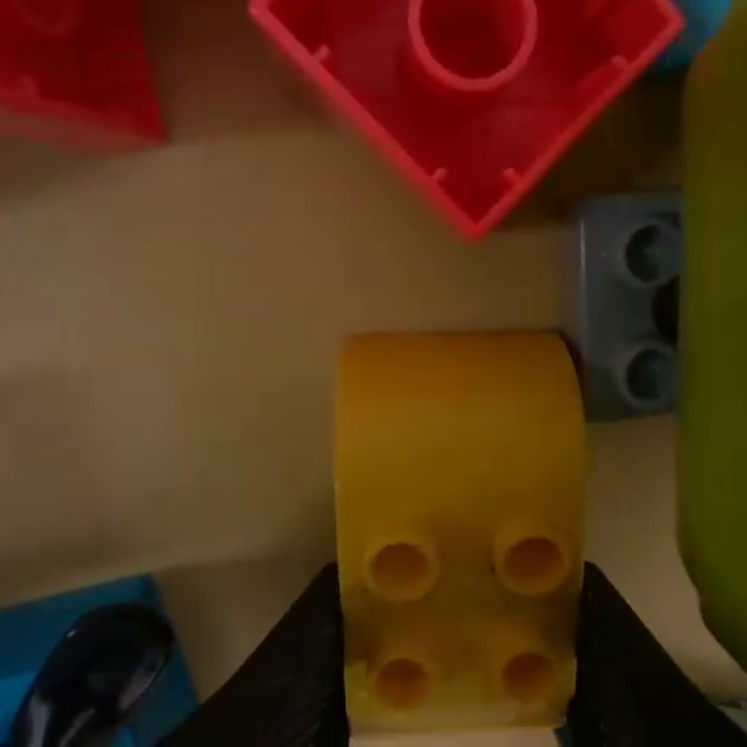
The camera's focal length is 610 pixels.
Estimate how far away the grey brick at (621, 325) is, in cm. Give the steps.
Actual size ≈ 3.1 cm
Opposite edges: (619, 420), (625, 194)
Size in the image = √((625 − 619)² + (420 − 194)²) = 226 px
Depth = focal length × actual size / size in the image = 610 × 3.1 / 226 = 8.4 cm
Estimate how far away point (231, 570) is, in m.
0.097
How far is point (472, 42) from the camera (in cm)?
7.0
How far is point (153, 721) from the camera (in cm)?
8.5
